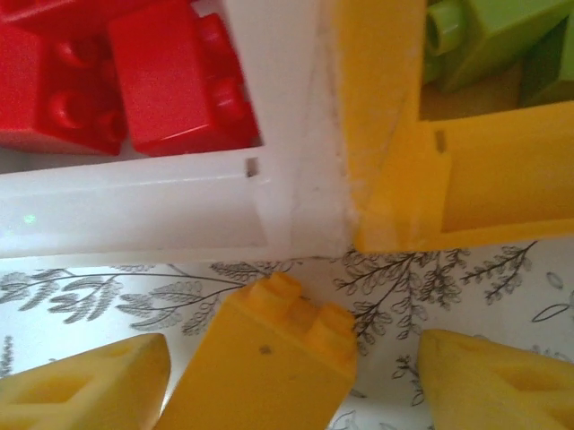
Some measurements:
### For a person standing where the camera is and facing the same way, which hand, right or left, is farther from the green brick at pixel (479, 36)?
left

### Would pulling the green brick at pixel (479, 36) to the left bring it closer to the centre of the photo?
yes

